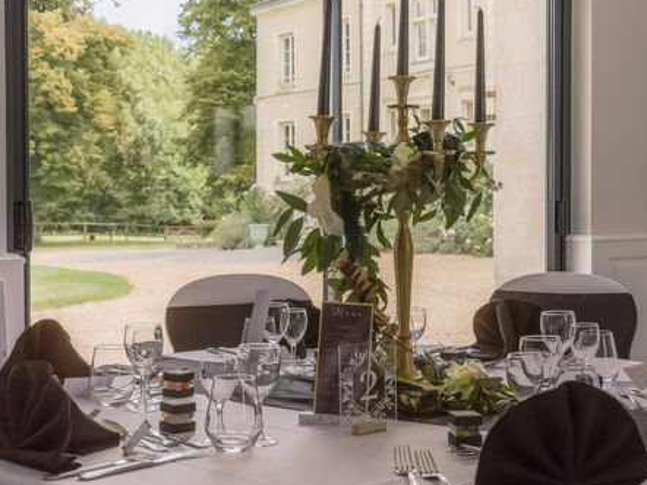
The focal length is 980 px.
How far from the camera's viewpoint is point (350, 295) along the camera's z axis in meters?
1.87

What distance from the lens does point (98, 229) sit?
371cm

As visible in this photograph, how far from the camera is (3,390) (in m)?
1.55

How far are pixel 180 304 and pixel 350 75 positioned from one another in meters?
1.79

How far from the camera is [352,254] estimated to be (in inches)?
72.5

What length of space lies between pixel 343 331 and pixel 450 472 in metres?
0.40

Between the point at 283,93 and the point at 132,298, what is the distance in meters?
1.07

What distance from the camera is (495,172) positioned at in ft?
16.1

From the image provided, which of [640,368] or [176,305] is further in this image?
[176,305]

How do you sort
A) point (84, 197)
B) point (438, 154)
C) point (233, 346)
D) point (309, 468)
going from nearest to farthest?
1. point (309, 468)
2. point (438, 154)
3. point (233, 346)
4. point (84, 197)

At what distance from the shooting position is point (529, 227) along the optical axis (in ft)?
16.3

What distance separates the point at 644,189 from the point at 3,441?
4244 millimetres

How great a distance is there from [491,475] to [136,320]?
106 inches

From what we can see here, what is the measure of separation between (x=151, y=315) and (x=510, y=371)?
244 cm

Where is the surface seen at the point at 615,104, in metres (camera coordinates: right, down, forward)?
(1.50, -0.71, 4.96)

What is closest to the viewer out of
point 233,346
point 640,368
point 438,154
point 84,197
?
point 438,154

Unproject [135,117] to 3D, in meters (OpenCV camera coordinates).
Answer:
(-0.73, -0.48, 3.80)

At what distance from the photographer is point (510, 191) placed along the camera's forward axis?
16.2ft

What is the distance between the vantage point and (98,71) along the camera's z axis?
371 centimetres

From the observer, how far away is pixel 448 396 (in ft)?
5.90

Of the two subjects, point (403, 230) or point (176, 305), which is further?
point (176, 305)

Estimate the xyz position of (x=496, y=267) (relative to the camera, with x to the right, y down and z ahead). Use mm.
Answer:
(852, 122, 4767)
